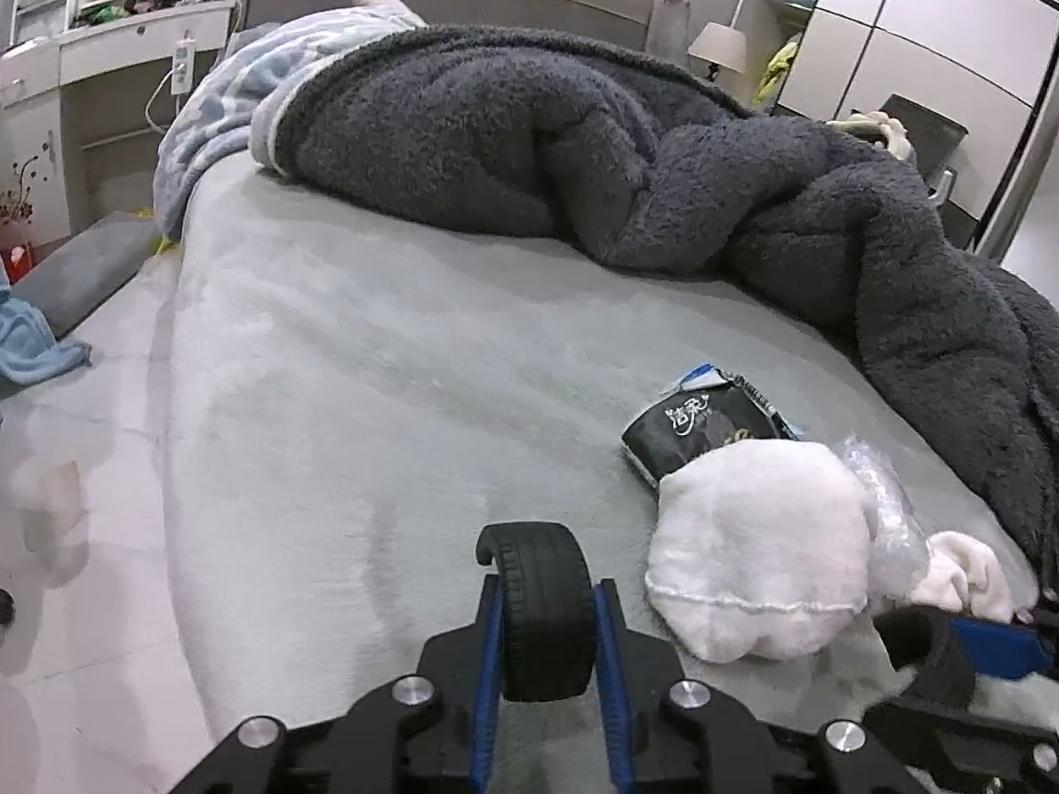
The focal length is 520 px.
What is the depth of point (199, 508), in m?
0.178
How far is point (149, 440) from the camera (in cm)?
65.4
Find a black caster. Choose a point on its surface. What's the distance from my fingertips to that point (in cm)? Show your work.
Where the fingertips would meet: at (547, 597), depth ≈ 13.1 cm
Black caster: at (541, 567), depth ≈ 11.5 cm
Forward = object depth − fingertip depth = 11.5 − 13.1 = -1.6 cm
Right of the fingertips ≈ -0.1 cm
Down from the fingertips ≈ -1.1 cm
Straight-line distance = √(forward² + right² + down²) = √((-1.6)² + (-0.1)² + (-1.1)²) = 1.9 cm
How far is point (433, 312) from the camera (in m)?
0.261
